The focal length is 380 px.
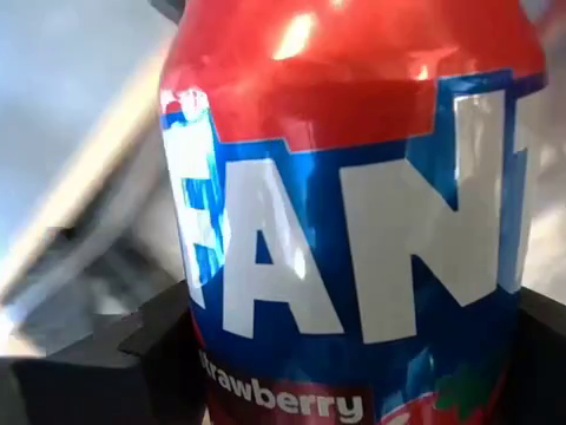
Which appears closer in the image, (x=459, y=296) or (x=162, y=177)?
(x=459, y=296)

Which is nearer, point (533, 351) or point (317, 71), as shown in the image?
point (317, 71)

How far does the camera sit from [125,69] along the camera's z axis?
6.97 inches

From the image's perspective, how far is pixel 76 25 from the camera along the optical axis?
0.598ft

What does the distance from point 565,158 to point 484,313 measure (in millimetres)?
111

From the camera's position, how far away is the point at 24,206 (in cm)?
20.9

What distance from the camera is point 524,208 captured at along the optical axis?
6.1 centimetres

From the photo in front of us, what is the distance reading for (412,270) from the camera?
0.05 meters

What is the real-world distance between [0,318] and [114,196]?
0.10 m

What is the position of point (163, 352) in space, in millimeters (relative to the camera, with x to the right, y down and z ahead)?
(-21, 24, 68)

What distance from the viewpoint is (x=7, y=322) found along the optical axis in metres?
0.21

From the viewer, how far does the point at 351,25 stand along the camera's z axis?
0.161ft

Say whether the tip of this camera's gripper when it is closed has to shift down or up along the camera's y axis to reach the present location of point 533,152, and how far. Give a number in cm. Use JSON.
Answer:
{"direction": "up", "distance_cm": 3.0}

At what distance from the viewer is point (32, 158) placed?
0.20m

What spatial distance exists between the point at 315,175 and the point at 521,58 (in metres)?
0.04

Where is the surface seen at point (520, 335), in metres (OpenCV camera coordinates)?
(0.048, 0.025, 0.073)

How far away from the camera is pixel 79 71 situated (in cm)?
18.5

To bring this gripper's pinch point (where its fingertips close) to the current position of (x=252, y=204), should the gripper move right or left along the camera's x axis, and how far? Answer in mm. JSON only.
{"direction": "left", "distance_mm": 23}

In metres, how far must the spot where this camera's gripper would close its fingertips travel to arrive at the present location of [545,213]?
0.09

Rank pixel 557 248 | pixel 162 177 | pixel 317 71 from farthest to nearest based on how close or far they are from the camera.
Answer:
pixel 162 177 > pixel 557 248 > pixel 317 71

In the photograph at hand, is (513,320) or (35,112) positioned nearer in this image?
(513,320)

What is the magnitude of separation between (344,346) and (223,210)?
0.03 meters

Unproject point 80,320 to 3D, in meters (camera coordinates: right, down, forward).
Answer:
(-0.096, 0.051, 0.188)

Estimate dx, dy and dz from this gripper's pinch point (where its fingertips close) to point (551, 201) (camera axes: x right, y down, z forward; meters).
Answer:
(0.084, -0.025, 0.030)

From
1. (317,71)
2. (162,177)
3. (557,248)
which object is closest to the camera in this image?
(317,71)

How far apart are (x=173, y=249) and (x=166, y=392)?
12.4cm

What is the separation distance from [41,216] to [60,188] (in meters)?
0.02
